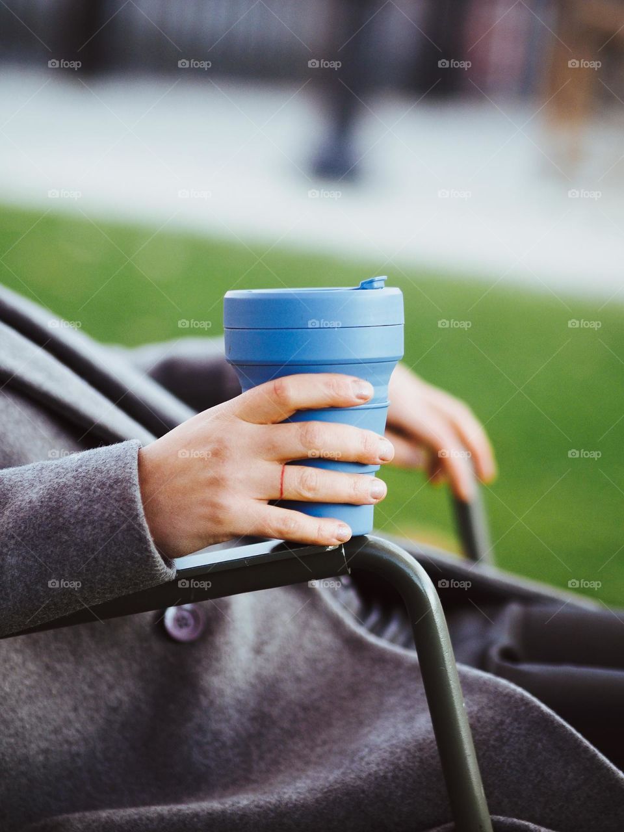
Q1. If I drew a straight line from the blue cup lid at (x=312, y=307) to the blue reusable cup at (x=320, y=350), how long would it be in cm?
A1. about 2.3 cm

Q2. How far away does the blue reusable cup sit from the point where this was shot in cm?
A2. about 76.1 cm

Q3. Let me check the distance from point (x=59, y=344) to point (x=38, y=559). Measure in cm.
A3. about 25.6 cm

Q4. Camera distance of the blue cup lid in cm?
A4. about 75.4 cm

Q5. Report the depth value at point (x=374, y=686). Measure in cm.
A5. about 95.5 cm

